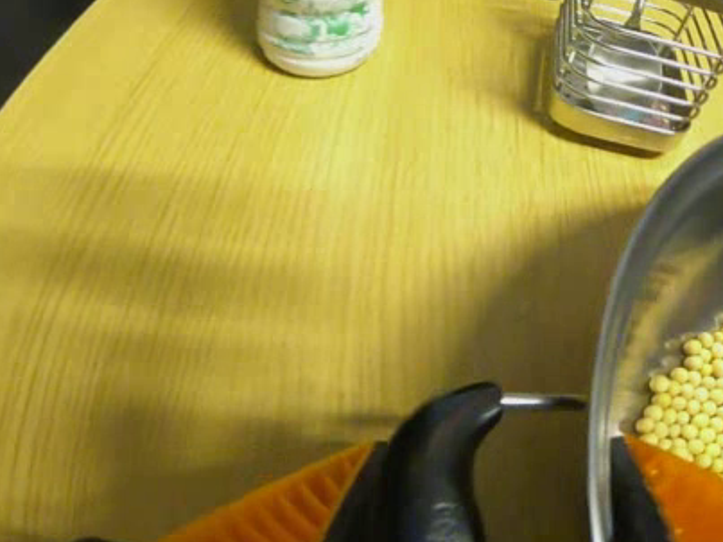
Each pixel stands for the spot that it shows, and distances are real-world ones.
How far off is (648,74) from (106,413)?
9.97 inches

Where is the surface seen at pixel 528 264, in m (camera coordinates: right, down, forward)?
(0.061, -0.002, 0.209)

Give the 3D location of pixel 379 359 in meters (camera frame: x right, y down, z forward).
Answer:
(0.005, 0.032, 0.186)

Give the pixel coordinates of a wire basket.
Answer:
(646, 33)

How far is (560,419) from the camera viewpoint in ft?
0.573

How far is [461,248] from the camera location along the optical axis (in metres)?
0.211

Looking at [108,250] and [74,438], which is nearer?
[74,438]

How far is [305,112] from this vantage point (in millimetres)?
246

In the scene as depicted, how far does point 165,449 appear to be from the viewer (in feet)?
0.538

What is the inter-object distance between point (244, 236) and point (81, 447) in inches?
4.10

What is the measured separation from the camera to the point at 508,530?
0.507 feet

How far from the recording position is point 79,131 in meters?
0.230

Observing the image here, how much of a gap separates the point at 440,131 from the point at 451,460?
6.87 inches

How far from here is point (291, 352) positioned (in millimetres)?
185

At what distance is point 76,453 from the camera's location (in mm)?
159

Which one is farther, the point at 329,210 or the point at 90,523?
the point at 329,210

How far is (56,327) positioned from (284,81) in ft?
0.523

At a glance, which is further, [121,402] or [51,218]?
[51,218]
